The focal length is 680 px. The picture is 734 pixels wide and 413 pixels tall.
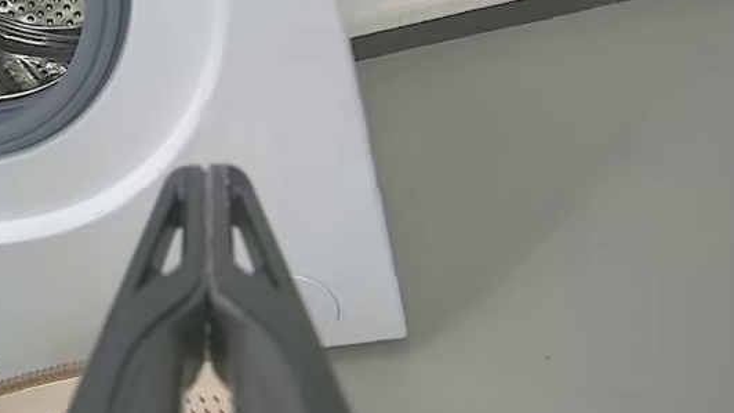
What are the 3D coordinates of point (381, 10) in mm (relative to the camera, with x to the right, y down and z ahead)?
(21, -308, 1094)

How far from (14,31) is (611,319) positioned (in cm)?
75.6

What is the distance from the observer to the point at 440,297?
2.521 ft

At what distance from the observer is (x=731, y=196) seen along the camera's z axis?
82.2 centimetres

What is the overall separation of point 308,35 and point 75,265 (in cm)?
30.7

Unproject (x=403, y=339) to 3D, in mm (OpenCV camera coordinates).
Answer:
(32, 134, 734)

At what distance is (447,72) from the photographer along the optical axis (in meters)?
1.089

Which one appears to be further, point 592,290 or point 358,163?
point 592,290

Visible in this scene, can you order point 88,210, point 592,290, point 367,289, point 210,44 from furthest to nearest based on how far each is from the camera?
point 592,290
point 367,289
point 88,210
point 210,44

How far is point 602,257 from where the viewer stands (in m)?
0.784

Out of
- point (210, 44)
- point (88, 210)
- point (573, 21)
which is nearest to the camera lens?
point (210, 44)

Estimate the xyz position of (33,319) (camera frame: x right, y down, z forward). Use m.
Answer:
(-0.324, 0.115, 0.628)

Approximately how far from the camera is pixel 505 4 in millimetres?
1115

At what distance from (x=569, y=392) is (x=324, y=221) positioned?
270 millimetres

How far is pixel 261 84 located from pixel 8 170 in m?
0.237

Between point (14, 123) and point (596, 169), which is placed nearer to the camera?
point (14, 123)

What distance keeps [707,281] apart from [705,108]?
282 millimetres

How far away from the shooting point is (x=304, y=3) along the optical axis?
0.452 meters

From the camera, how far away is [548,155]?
2.988 ft

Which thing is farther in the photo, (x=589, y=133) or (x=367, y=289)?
(x=589, y=133)

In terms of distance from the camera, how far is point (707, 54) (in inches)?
39.97

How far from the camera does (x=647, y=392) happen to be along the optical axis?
2.183ft

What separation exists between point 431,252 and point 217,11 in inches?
17.35
